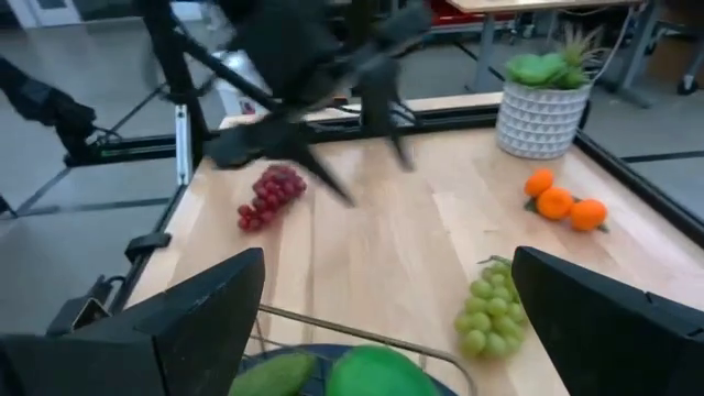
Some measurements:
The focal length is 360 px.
Q: If the orange at (553,204) were slid straight toward the produce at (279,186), would it move left or right across the image?
A: left
Q: Compared with the left side of the image, does the right side show more or less of the orange at (553,204)?
A: more
Q: With the white pot at (539,111) in the right hand and the orange at (553,204) in the left, each pinched across its width, which hand has the larger gap between its fingers, right arm or left arm?
A: right arm
